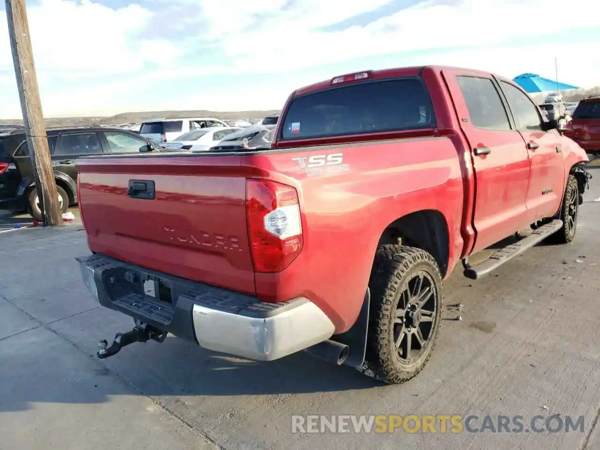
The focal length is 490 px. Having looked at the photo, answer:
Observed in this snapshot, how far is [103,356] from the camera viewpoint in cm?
312

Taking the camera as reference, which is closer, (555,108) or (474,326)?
(474,326)

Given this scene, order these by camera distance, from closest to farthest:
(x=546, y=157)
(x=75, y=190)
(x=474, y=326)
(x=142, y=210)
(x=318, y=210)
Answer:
(x=318, y=210) → (x=142, y=210) → (x=474, y=326) → (x=546, y=157) → (x=75, y=190)

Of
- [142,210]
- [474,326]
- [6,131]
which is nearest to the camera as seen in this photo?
[142,210]

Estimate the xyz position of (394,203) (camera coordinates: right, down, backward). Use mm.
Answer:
(530, -120, -2773)

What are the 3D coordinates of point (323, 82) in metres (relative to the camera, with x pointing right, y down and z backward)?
(0.20, -1.24, -4.32)

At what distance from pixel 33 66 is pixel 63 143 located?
2105 millimetres

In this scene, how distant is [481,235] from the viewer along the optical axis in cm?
367

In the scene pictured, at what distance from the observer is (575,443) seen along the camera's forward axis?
8.00 ft

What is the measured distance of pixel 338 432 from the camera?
8.65 ft

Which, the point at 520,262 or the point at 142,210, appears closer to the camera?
the point at 142,210

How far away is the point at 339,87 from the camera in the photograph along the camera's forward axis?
4152 millimetres

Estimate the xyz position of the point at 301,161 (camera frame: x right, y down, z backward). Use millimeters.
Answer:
(5, -298, -2318)

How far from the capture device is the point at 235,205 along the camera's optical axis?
2.28 meters

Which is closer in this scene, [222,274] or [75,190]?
[222,274]

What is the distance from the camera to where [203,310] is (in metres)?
2.37

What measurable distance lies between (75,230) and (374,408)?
22.1 feet

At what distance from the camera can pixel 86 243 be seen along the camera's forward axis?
7141 millimetres

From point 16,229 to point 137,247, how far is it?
6758mm

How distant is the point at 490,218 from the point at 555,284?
136 cm

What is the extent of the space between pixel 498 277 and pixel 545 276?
441 mm

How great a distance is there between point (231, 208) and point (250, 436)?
4.09 feet

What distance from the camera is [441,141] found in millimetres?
3301
